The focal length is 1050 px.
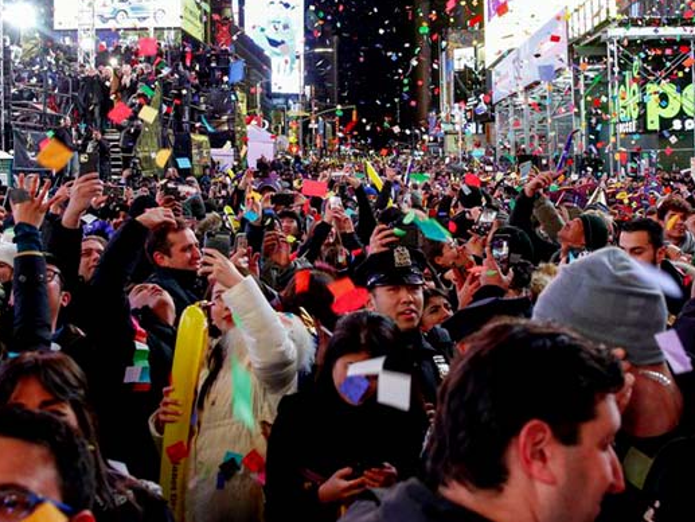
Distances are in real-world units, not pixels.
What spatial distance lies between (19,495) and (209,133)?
4268 cm

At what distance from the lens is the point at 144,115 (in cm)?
1238

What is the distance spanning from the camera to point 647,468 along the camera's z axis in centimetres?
267

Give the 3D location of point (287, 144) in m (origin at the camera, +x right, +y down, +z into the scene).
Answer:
(-4.37, -8.44, 76.27)

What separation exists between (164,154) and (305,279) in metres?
8.86

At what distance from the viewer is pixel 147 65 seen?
36123mm

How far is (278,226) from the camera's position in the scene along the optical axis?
9.09m

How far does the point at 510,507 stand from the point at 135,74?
2979cm

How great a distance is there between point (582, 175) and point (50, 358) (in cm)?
2099

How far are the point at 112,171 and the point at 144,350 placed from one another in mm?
23295

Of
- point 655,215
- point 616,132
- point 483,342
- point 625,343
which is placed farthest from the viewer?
point 616,132

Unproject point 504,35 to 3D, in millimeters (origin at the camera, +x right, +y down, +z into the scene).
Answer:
(10536, -15087, 69477)

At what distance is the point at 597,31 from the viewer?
2808 cm

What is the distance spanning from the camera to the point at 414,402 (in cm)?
374

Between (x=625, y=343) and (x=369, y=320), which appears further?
(x=369, y=320)

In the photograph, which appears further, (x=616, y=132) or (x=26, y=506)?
(x=616, y=132)

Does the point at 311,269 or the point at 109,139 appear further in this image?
the point at 109,139

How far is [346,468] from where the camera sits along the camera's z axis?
3434 millimetres

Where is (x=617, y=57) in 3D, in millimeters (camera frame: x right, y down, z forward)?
(7656, -5766, 29253)

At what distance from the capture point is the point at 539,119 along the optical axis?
47.8 m

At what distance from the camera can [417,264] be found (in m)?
6.26

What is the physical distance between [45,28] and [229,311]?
138 feet

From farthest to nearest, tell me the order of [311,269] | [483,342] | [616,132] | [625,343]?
[616,132]
[311,269]
[625,343]
[483,342]
